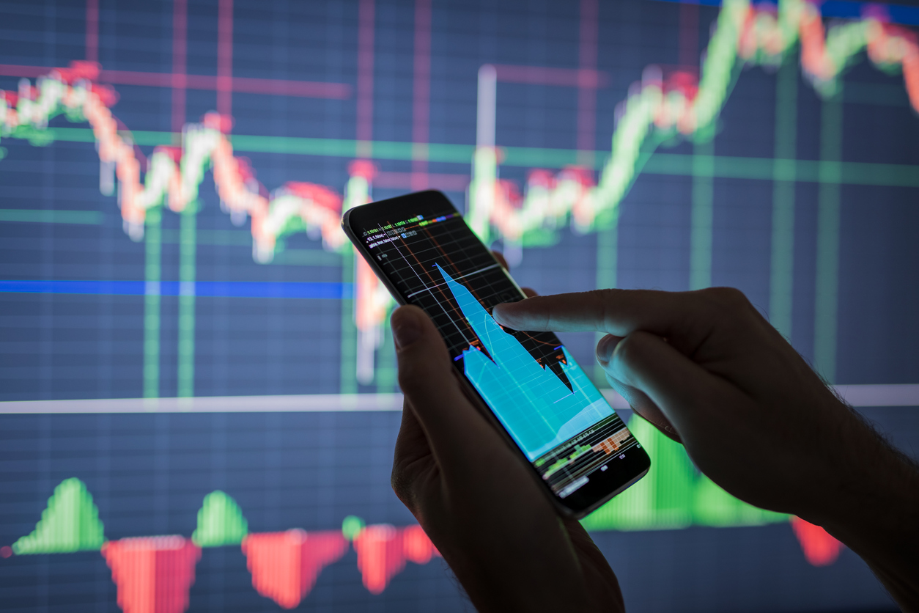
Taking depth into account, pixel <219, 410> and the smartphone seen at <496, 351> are 18 cm apart.
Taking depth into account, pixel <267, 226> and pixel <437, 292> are 14 cm apart.
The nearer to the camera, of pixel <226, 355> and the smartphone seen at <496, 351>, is the smartphone seen at <496, 351>.
